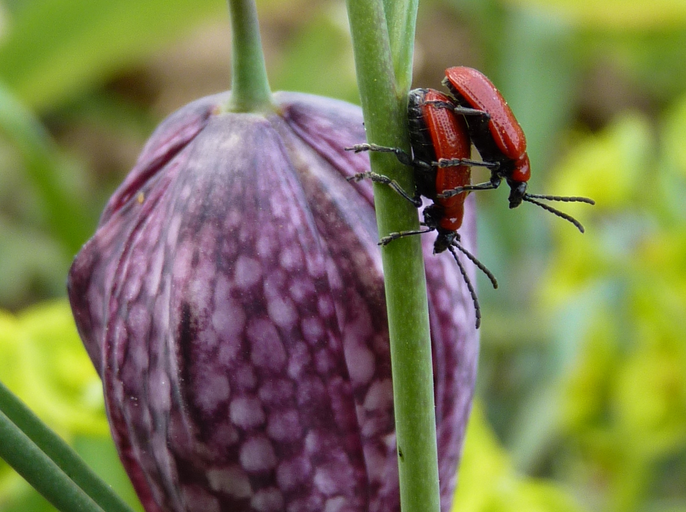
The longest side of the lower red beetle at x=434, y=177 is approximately 1.1 centimeters.
